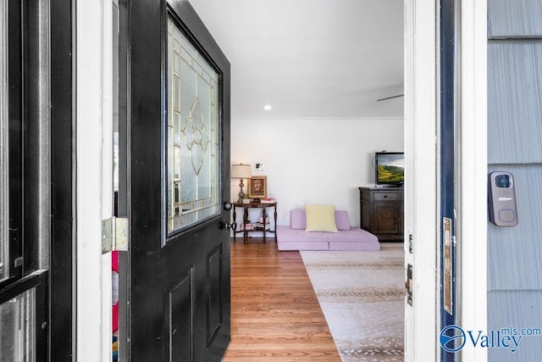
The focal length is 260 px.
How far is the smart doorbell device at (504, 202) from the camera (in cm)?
65.9
